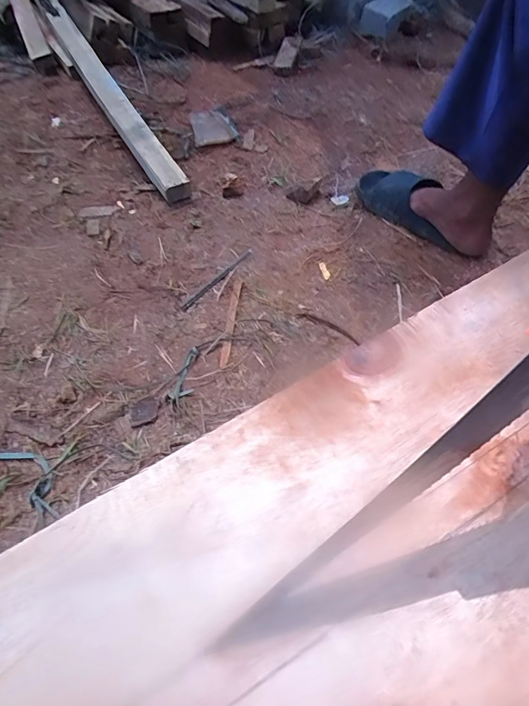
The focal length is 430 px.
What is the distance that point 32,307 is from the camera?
801 millimetres

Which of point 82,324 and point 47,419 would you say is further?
point 82,324

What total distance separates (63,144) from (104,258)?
0.471m

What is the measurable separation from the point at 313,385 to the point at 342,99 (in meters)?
1.067

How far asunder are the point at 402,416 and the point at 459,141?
1.577ft

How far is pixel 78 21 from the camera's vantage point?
1299 mm

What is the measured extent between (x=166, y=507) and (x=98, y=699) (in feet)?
0.425

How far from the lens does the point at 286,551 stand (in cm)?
33.1

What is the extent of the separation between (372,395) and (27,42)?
5.465 feet

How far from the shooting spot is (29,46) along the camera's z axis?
1.348 meters

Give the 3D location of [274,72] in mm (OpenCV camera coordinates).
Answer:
(29, -865, 1316)

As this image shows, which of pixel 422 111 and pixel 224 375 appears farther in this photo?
pixel 422 111

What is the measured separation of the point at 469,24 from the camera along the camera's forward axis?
1426mm

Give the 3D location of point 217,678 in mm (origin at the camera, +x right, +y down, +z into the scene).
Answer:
(-32, 223, 292)

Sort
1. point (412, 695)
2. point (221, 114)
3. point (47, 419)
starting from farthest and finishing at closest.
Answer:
point (221, 114) → point (47, 419) → point (412, 695)

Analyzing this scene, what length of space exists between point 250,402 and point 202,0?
1.441m

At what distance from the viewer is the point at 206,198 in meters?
0.971

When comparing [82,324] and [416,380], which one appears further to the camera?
[82,324]

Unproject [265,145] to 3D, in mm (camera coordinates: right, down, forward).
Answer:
(3, -510, 1048)

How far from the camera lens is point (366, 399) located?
0.398 meters

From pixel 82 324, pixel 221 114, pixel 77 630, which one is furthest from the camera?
pixel 221 114

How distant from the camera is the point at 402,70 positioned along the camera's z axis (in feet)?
4.224

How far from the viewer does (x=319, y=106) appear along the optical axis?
1.145 metres
